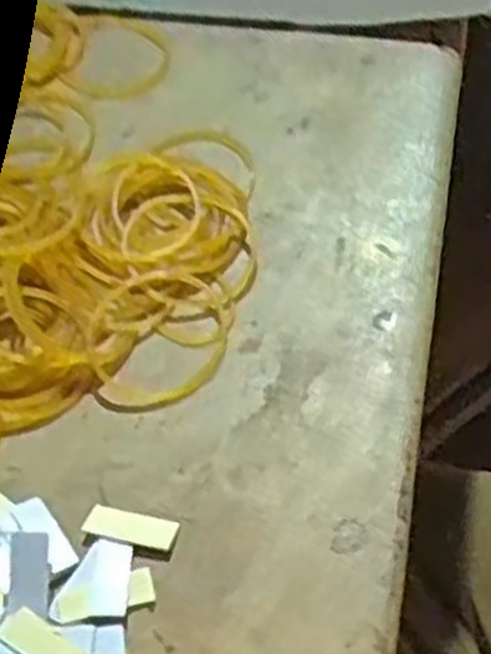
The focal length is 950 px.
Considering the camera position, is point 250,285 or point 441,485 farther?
point 441,485

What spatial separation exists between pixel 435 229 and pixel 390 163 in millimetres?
34

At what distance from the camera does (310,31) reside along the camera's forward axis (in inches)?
16.27

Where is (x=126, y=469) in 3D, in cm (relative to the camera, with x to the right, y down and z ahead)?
(-3.8, 4.6, 31.0)

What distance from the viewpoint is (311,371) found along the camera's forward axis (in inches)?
12.81

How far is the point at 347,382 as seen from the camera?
0.32 m

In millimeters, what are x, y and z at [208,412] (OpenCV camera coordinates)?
(-12, 28, 320)

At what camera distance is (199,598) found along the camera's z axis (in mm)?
281

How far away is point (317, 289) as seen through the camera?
0.34 metres

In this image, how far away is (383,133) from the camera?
0.38 meters

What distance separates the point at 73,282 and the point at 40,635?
12.6 cm

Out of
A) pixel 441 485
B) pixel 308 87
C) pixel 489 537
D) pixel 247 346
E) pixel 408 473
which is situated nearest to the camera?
pixel 408 473

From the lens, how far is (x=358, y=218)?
36.0 centimetres

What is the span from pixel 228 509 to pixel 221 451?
0.068 ft

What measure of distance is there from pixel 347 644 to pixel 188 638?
0.05 metres

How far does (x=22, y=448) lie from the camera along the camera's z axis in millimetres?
319

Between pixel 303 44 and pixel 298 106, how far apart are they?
32 mm

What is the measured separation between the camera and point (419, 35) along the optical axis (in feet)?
1.31

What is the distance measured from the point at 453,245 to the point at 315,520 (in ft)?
2.25

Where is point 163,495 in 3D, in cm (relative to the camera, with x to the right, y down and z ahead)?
(-2.6, 5.3, 30.3)

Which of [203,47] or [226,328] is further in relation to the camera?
[203,47]

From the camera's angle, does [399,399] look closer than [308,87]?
Yes

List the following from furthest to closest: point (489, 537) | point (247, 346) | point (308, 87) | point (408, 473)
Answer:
point (489, 537), point (308, 87), point (247, 346), point (408, 473)
